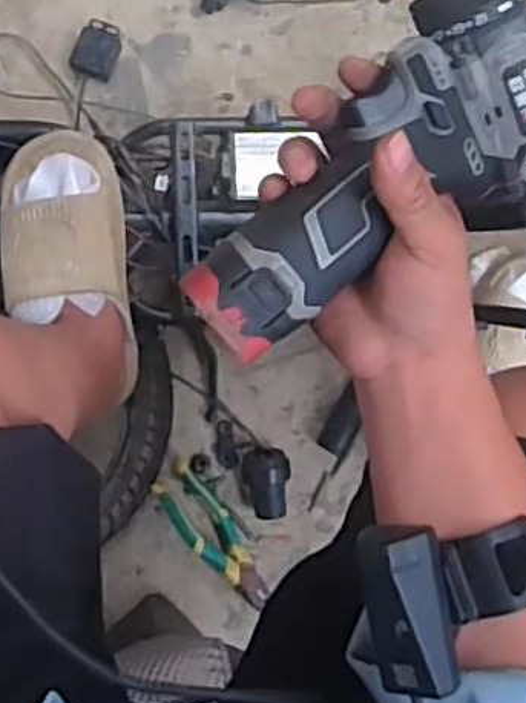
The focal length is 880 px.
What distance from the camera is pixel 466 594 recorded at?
41.3 cm

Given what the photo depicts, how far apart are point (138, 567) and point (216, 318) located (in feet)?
2.161

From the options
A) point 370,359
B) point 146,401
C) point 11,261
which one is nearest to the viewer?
point 370,359

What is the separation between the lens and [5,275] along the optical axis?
2.658 feet

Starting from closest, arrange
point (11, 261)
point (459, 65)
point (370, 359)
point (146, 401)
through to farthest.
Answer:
point (459, 65)
point (370, 359)
point (11, 261)
point (146, 401)

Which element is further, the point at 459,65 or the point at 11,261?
the point at 11,261

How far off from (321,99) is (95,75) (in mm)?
645

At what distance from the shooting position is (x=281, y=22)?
3.275ft

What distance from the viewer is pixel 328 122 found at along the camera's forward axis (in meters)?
0.403

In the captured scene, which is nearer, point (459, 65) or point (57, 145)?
point (459, 65)

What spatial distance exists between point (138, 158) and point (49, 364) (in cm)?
39.0

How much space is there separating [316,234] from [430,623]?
0.174 m

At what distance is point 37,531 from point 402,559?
7.07 inches

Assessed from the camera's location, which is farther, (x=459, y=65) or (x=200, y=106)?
(x=200, y=106)

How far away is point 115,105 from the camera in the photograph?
977 millimetres

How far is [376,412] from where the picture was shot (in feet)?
1.443

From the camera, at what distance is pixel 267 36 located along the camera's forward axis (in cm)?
99.5

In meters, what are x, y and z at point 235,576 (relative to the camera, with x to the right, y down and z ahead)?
(-0.031, 0.235, 0.968)

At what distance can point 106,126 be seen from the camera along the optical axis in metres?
0.972

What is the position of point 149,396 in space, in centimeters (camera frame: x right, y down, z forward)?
(-12.0, 4.5, 93.1)

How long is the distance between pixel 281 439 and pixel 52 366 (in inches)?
17.55

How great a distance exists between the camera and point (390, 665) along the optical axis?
40.6 centimetres

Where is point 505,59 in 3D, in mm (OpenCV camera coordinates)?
(105, -127, 378)
